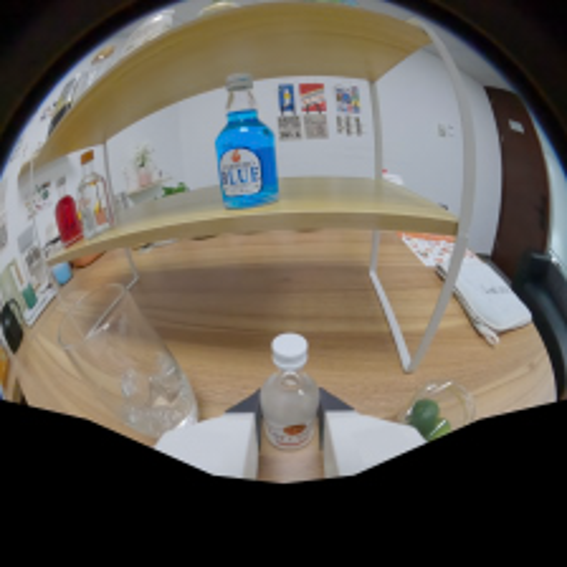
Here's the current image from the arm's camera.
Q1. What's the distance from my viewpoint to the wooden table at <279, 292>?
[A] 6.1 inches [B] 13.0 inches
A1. B

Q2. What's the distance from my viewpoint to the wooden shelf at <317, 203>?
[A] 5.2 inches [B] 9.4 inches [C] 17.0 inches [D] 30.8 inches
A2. A

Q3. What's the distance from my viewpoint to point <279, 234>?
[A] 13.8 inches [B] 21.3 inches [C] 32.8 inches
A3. B

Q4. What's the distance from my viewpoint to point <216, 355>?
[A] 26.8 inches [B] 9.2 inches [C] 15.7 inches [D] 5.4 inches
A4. B

